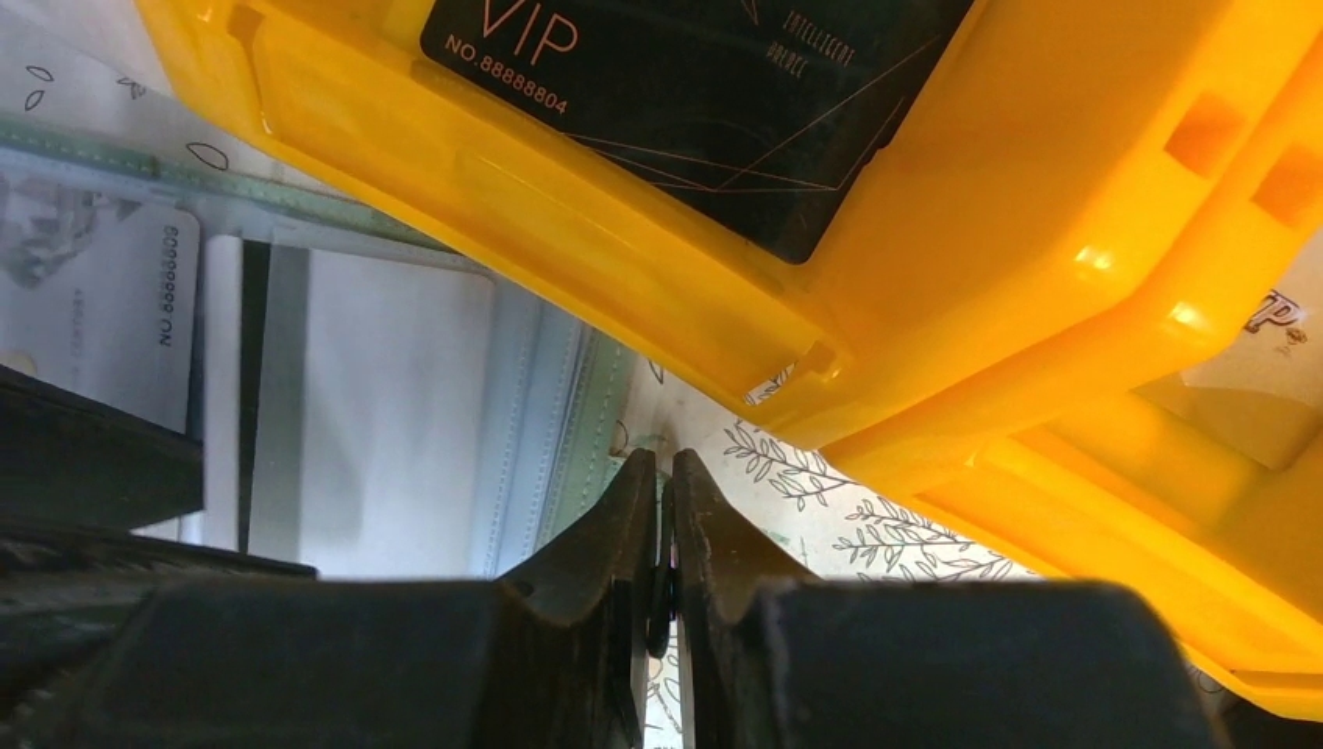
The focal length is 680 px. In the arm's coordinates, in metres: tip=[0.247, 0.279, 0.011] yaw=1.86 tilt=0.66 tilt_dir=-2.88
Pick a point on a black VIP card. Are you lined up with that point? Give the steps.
Black VIP card: pixel (741, 97)
Going straight down, the gripper lands at: (664, 461)
Error right in the image ≈ 0.015 m
Error up in the image ≈ 0.075 m
Image right, in the arm's axes = (cos(yaw), sin(yaw)) = (cos(1.86), sin(1.86)) = (-0.285, 0.958)
Image up, in the arm's axes = (-sin(yaw), cos(yaw)) = (-0.958, -0.285)
Move = error right * image right + error up * image up = 0.015 * (-0.285, 0.958) + 0.075 * (-0.958, -0.285) = (-0.076, -0.007) m
Target = tip + move = (0.247, 0.279) + (-0.076, -0.007) = (0.171, 0.272) m
Distance to move = sqrt((-0.076)^2 + (-0.007)^2) = 0.076 m
Lined up (within 0.02 m)? 0.076 >= 0.02, so no
